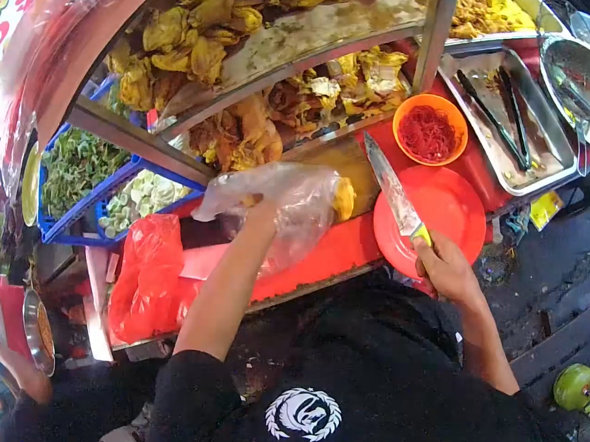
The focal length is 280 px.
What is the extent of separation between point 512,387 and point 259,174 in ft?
1.81

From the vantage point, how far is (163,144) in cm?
40.9

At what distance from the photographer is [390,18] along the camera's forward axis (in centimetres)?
32.6

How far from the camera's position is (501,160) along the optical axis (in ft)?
1.55

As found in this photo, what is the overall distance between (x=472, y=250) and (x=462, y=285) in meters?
0.18

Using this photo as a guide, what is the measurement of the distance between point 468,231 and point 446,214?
0.06m

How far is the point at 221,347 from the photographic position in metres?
0.40

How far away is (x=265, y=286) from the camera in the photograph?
569 millimetres

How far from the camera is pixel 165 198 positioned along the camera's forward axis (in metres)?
0.65

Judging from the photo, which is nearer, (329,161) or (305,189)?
(305,189)

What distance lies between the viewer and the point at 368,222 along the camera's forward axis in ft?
1.84

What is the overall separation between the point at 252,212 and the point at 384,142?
0.34m

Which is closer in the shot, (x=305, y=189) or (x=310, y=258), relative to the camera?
(x=305, y=189)

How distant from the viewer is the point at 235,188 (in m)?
0.47

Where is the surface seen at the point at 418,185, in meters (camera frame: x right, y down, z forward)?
(0.251, -0.076, 0.541)

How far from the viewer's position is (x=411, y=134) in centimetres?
51.5

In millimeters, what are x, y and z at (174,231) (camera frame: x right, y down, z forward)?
(-239, 19, 525)

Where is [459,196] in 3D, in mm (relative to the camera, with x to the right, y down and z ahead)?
(322, -52, 491)

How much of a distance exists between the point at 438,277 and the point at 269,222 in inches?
10.06

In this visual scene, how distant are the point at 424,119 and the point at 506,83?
0.894ft
